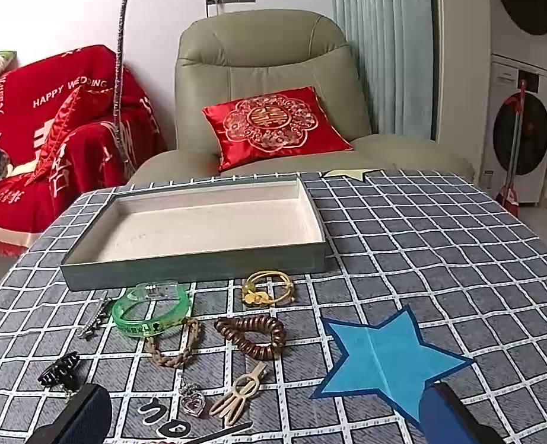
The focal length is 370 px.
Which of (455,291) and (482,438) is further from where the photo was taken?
(455,291)

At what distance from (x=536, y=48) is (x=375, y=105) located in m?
1.132

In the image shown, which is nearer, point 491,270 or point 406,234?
point 491,270

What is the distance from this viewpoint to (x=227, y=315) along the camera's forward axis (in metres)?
0.320

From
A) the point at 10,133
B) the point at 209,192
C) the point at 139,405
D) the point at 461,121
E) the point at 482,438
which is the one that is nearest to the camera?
the point at 482,438

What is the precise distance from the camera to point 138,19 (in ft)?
5.352

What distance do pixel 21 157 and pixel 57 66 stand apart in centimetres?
47.7

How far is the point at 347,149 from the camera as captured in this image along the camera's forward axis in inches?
43.92

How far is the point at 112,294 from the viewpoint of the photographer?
0.359 m

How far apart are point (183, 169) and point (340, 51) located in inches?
36.88

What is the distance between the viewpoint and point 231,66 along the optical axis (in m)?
1.397

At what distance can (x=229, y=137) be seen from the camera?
1156 mm

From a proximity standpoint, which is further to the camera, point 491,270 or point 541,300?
point 491,270

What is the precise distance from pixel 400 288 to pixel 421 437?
0.168 m

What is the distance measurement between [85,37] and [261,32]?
98.9cm

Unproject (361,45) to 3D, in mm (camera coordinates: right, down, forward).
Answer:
(397, -827, 1513)

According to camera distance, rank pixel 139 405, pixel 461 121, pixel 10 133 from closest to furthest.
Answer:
pixel 139 405 → pixel 461 121 → pixel 10 133

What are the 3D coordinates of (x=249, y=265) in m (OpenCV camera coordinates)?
(-0.024, 0.043, 0.364)

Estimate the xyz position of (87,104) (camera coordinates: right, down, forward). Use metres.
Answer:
(-0.643, -0.442, 1.129)

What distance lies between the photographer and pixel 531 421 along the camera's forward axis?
7.30 inches

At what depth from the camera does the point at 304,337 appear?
0.290m

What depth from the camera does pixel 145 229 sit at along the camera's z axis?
0.490 m

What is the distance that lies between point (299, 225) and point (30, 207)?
1.011 meters
